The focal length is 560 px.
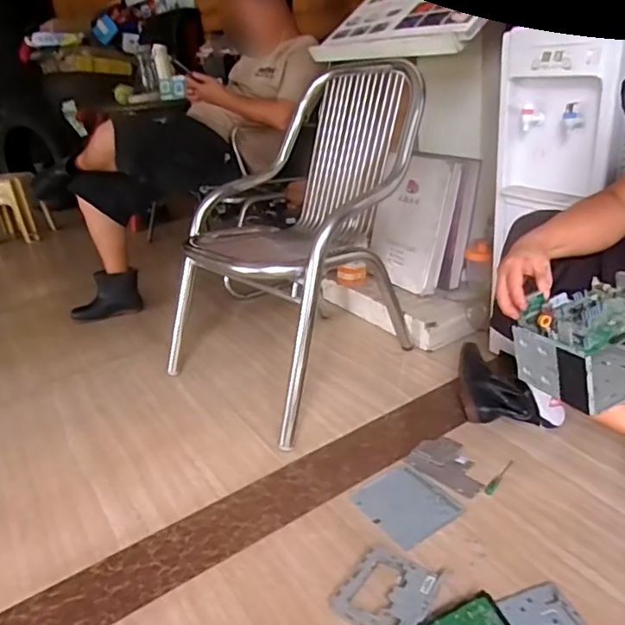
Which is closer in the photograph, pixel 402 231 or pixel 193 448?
pixel 193 448

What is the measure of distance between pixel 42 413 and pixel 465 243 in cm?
128.6

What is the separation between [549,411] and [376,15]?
1.14 metres

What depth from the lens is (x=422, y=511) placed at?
1063 mm

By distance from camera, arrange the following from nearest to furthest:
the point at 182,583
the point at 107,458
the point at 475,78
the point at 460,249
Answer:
the point at 182,583
the point at 107,458
the point at 475,78
the point at 460,249

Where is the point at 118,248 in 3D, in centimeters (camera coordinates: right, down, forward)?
(-70.4, -23.4, 205.2)

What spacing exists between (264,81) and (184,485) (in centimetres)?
136.9

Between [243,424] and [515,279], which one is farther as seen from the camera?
[243,424]

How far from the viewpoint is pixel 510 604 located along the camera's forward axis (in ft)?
2.84

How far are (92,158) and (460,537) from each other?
146.4cm

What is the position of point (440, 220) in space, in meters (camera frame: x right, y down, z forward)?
(0.374, -0.268, 1.648)

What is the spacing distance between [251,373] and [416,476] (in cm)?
56.3

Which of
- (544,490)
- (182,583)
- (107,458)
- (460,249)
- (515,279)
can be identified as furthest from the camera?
(460,249)

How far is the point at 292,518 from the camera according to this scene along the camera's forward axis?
1.09m

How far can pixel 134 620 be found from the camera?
36.52 inches

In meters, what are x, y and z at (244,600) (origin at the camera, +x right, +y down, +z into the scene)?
(-0.111, 0.472, 0.925)

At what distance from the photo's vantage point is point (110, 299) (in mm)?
2060

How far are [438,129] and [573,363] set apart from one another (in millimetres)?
1030

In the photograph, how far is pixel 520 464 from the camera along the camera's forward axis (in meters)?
1.15

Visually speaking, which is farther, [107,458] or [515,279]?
[107,458]

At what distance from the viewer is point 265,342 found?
167.2cm

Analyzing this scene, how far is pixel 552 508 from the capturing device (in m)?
1.05

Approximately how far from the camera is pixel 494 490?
1.10 m
